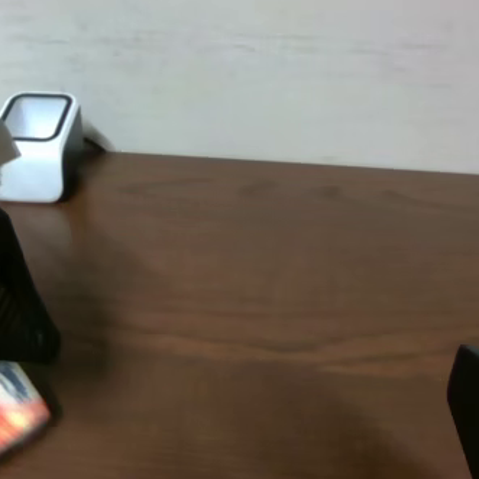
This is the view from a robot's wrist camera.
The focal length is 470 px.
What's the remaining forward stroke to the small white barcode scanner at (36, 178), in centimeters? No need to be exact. 38cm
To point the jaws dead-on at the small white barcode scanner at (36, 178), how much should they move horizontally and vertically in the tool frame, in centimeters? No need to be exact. 17cm to the left, then 9cm down
